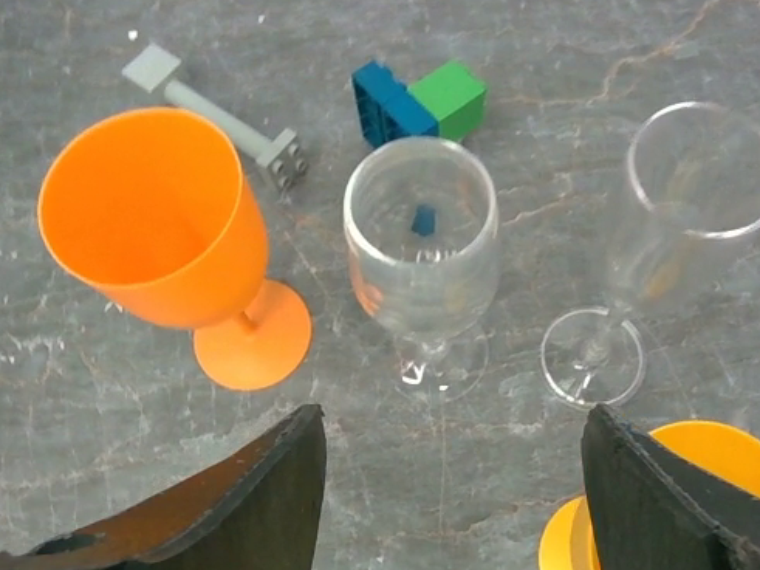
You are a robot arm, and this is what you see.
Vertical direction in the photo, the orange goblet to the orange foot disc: down.
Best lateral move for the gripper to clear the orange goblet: right.
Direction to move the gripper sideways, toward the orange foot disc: left.
